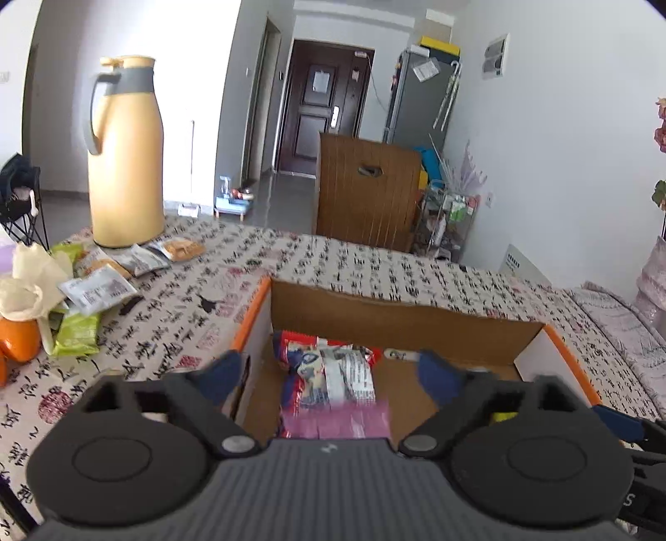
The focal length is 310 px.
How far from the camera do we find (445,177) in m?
2.36

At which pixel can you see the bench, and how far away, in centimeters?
(375, 266), 52.1 centimeters

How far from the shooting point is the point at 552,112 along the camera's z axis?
3.468 ft

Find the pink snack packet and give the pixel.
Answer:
(335,423)

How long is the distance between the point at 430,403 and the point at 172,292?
1.070ft

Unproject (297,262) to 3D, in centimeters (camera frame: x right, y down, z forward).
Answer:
(-5.1, -2.3, 49.0)

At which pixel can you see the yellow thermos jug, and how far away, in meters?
(125, 158), 0.371 meters

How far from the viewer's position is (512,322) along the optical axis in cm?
30.6

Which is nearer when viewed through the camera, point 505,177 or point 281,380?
point 281,380

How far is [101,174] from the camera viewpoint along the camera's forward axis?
364 millimetres

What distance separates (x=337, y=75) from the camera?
3.86 meters

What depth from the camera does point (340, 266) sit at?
0.50m

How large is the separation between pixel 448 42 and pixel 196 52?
2.67 m

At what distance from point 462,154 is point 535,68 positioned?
1.10m

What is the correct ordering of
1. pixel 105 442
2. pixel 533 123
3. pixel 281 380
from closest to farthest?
1. pixel 105 442
2. pixel 281 380
3. pixel 533 123

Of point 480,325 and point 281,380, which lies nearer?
point 281,380

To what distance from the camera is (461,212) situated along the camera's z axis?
1789 millimetres

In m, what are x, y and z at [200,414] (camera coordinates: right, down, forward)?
(-0.033, 0.035, 0.068)

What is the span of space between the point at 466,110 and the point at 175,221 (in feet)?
8.22

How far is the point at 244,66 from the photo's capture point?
236.5cm
